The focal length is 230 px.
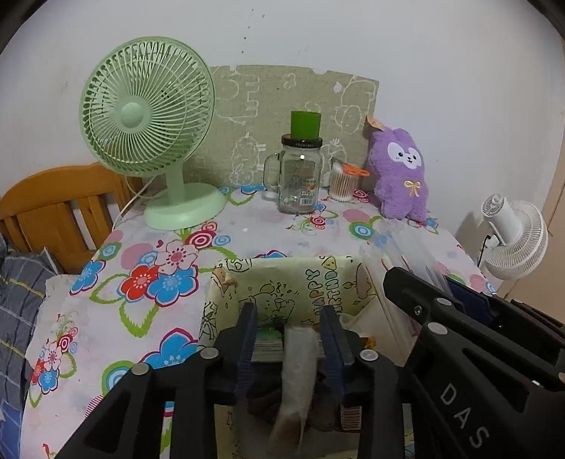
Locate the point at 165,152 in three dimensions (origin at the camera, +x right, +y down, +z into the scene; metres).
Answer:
(-0.164, -0.111, 0.286)

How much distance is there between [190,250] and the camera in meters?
0.331

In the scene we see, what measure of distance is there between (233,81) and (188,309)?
440 mm

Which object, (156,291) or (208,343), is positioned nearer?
(208,343)

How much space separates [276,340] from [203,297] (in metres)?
0.133

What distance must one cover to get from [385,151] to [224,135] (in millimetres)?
349

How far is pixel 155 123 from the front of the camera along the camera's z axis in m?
0.248

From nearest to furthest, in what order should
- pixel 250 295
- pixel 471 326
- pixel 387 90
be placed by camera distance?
pixel 471 326, pixel 250 295, pixel 387 90

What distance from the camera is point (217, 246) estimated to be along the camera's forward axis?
0.346 metres

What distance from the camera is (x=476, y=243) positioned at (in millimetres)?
717

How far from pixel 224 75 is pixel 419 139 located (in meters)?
0.493

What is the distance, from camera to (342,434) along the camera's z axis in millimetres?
130

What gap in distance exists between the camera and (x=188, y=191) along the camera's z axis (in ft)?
1.496

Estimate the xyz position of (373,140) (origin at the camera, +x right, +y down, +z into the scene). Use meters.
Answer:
(0.204, -0.207, 0.477)

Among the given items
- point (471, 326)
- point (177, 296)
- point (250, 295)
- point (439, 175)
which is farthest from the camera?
point (439, 175)

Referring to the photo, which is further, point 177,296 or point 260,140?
point 260,140

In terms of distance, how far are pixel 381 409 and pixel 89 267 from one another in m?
0.424

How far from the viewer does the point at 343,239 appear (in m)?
0.375

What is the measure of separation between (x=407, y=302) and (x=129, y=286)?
1.053 feet

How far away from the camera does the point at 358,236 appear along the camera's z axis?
0.384 meters

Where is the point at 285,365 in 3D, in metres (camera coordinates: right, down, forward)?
(0.002, 0.093, 0.142)

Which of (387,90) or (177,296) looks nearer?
(177,296)

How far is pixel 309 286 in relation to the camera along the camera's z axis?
0.185 meters
